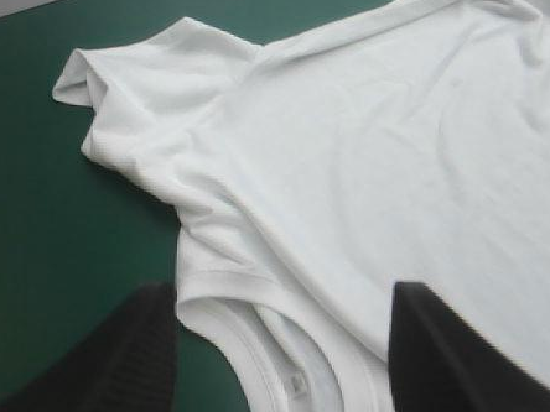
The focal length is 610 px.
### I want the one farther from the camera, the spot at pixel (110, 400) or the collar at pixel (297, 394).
The collar at pixel (297, 394)

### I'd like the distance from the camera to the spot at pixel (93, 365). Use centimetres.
About 8.7 cm

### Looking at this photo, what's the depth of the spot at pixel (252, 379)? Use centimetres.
About 43.9 cm

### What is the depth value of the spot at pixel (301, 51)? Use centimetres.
About 57.2 cm

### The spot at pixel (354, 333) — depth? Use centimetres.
About 45.0 cm

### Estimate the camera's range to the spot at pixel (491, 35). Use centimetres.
About 58.3 cm

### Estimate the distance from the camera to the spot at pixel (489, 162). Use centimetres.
About 51.3 cm

